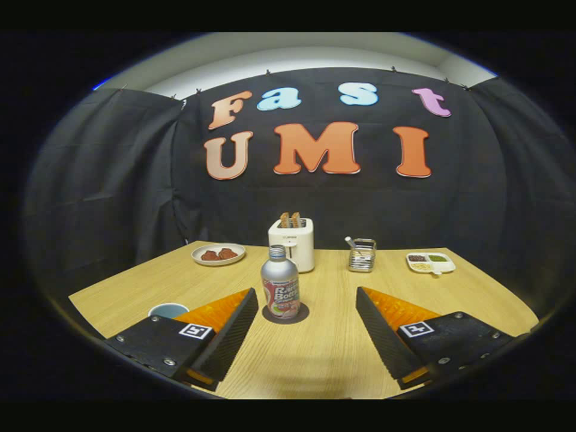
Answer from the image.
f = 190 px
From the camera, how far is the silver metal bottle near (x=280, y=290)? 32.9 cm from the camera.
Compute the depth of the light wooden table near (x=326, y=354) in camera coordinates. It's roughly 23.8 cm from the lens.
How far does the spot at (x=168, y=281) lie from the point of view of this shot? Maybe 50.3 cm.
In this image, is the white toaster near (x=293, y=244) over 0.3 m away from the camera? Yes
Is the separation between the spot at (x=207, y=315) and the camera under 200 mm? Yes
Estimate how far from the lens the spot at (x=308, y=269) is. I'd say 60.2 cm.
